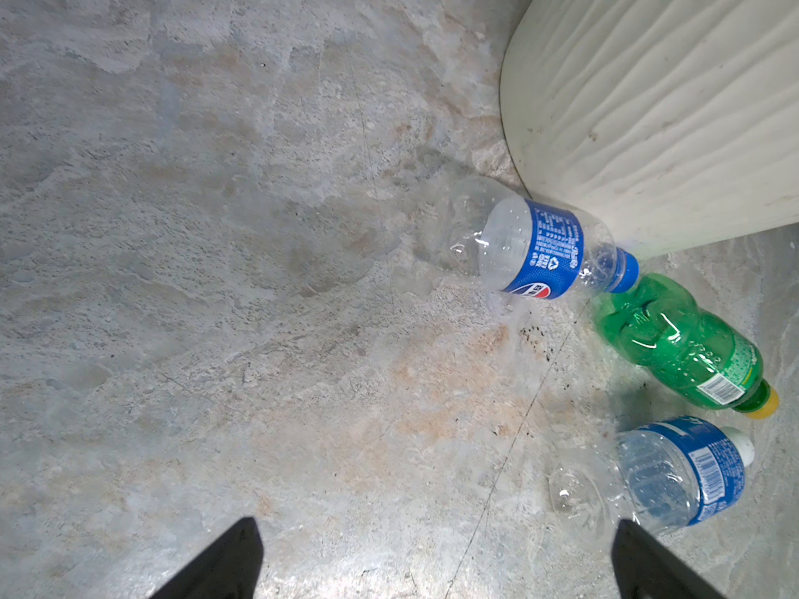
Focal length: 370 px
Q1. Which of the gripper's sides, left or right, faces away from the green bottle at (652, 323) from the wrist camera's view?
A1. Left

Q2. Hand placement for shoving the yellow cap at (765, 411) away from the gripper: left or right side of it, from the camera's view?
A2. Left

Q3. Camera's-eye view: which sideways move, right or left, would risk hitting the yellow cap at (765, 411)?
A3. Right

